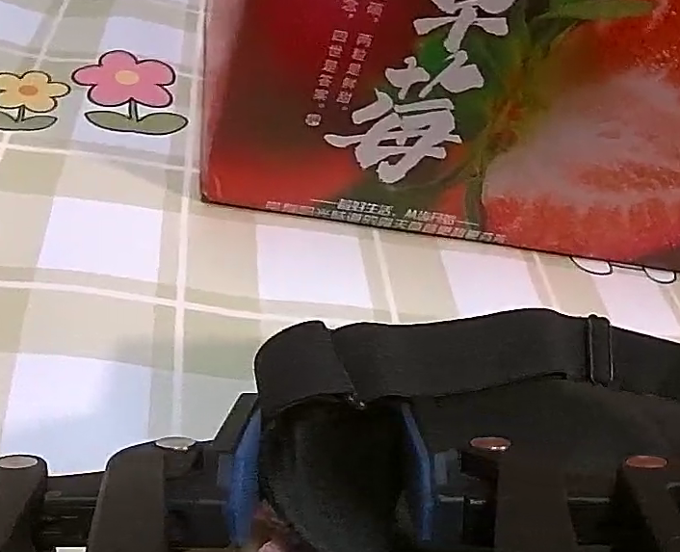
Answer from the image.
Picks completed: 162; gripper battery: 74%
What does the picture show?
A gripper is at a black item with an elastic strap, on a checked, flower-patterned tablecloth next to a red box with strawberries pictured on it.
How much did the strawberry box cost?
Can't tell from the photo.
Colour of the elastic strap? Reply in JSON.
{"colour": "black"}
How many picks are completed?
162 picks
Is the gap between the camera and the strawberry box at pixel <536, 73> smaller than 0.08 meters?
No
